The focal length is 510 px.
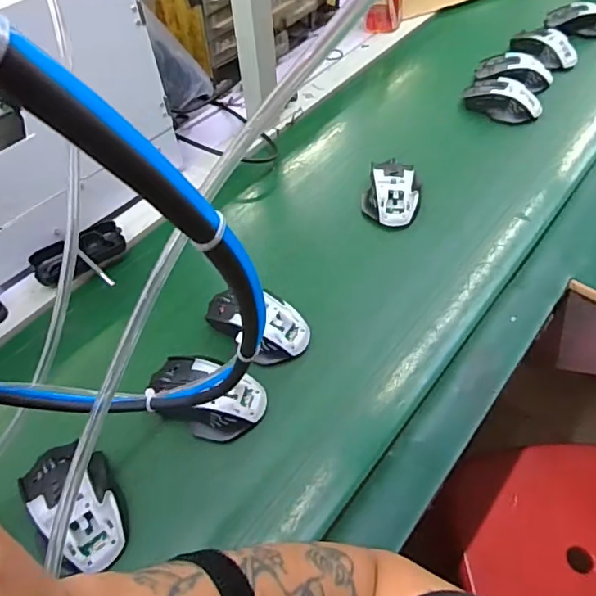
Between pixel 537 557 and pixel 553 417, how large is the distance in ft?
2.319

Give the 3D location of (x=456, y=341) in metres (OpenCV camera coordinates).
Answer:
(0.168, 0.046, 0.549)

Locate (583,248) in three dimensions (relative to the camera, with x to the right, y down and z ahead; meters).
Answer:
(0.341, -0.060, 0.621)

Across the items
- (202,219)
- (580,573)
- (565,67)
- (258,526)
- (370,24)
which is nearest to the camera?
(202,219)

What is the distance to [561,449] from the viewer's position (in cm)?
73.8

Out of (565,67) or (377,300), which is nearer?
(377,300)

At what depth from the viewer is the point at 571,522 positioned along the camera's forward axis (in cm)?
69.4

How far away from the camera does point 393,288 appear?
0.630 metres

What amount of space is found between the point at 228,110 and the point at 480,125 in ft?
1.311

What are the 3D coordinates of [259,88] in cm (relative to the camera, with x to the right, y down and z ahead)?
(-5.5, -30.2, 72.2)

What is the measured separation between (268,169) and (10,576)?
0.630 m

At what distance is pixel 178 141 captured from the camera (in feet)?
2.294

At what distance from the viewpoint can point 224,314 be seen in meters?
0.551

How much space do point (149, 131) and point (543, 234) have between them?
0.510m

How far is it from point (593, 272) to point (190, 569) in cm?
54.6

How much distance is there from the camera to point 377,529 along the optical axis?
0.433 m

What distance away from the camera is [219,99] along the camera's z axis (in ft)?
2.743

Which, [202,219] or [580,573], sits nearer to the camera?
[202,219]

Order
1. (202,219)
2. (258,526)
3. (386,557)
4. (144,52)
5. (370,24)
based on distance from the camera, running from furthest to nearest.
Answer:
1. (370,24)
2. (144,52)
3. (258,526)
4. (386,557)
5. (202,219)

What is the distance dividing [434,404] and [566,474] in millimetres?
353

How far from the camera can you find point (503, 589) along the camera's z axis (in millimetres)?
660

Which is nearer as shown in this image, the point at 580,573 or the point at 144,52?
the point at 144,52

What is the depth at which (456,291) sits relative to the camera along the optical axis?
63.7 centimetres
